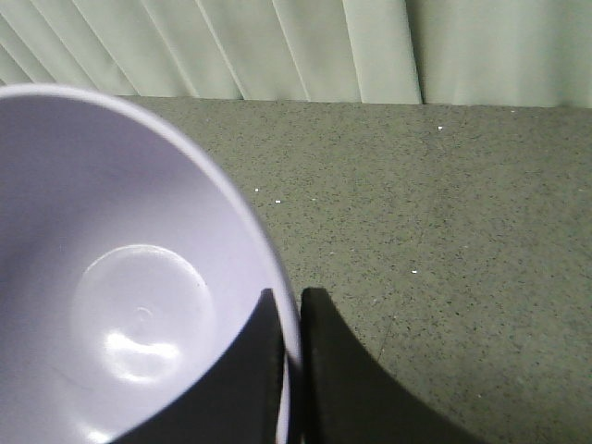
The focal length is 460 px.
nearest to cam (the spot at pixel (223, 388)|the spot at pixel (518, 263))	the spot at pixel (223, 388)
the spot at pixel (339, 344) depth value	8.5 centimetres
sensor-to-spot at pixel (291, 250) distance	53.3 centimetres
